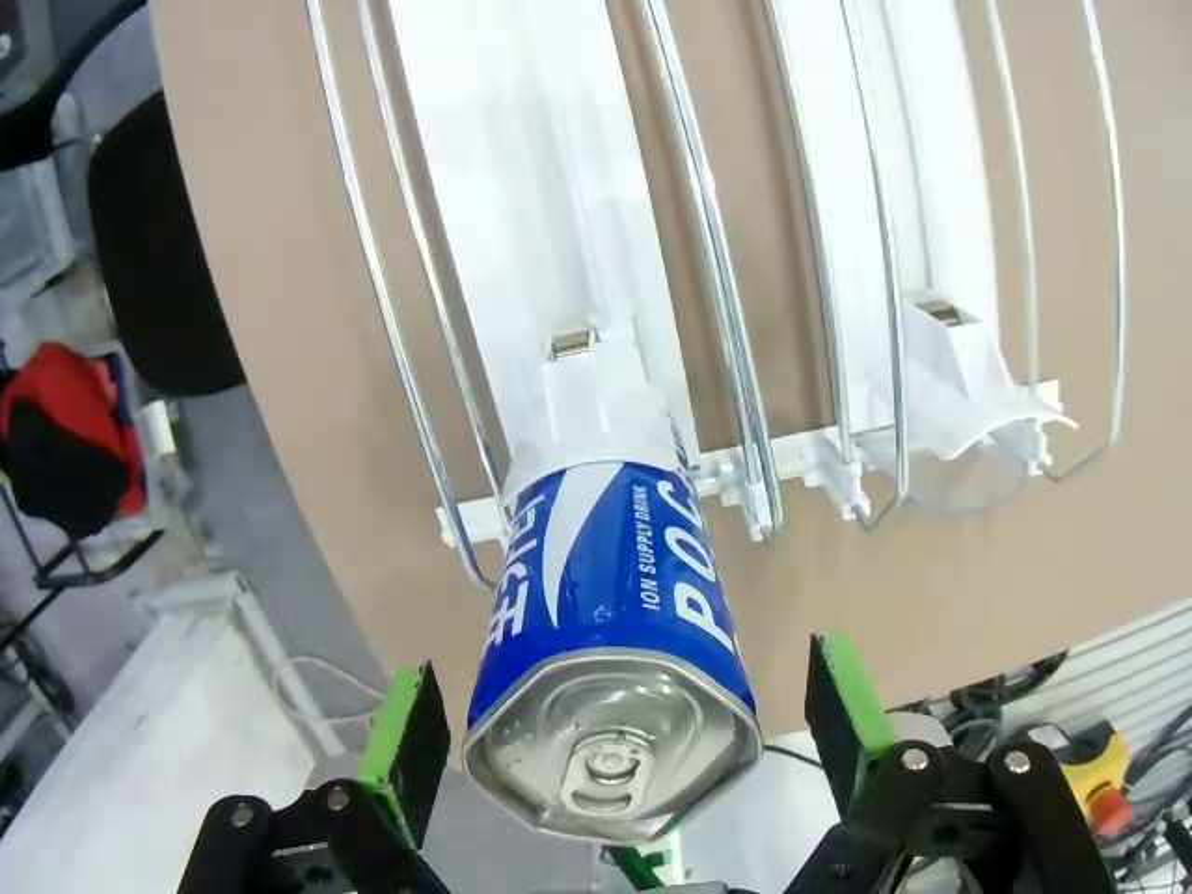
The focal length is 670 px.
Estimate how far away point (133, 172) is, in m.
0.606
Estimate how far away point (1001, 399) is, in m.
0.166
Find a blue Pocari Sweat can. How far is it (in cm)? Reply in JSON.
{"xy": [615, 712], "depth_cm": 10.9}
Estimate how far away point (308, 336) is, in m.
0.222
